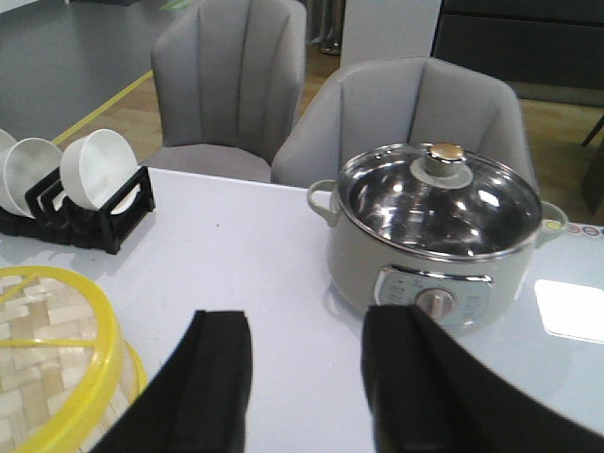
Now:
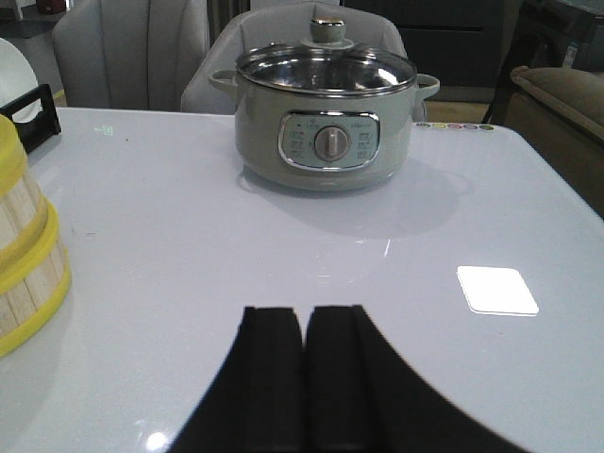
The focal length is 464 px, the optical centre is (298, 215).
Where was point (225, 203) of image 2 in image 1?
[311, 335]
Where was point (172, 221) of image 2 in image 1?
[257, 358]
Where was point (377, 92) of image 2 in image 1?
[495, 257]
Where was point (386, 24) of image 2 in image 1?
[506, 94]
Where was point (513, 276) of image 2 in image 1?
out of view
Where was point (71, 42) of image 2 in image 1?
[169, 60]
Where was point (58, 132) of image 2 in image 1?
[152, 209]
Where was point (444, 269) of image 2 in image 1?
out of view
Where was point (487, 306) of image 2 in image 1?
out of view
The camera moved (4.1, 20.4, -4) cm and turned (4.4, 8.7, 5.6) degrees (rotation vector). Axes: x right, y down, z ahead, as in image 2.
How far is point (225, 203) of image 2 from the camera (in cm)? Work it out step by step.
Same point in image 1: (311, 335)
Lens distortion: small
Without the rotation = (311, 335) rotated by (-4.4, -8.7, -5.6) degrees = (254, 376)
Shift in y = 376 - 203 = 173 px
Pixels from centre = 376 - 215 = 161 px
Depth = (focal length × move down - pixels from centre × move ahead) / shift = (464 × 20.4 - 161 × (-4)) / 173 = (9465.6 - (-644)) / 173 = 10109.6 / 173 = 58.4 cm
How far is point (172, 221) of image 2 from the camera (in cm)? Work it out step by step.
Same point in image 1: (257, 358)
Lens distortion: small
Without the rotation = (257, 358) rotated by (-4.4, -8.7, -5.6) degrees = (199, 409)
Shift in y = 409 - 221 = 188 px
Pixels from centre = 409 - 215 = 194 px
Depth = (focal length × move down - pixels from centre × move ahead) / shift = (464 × 20.4 - 194 × (-4)) / 188 = (9465.6 - (-776)) / 188 = 10241.6 / 188 = 54.5 cm
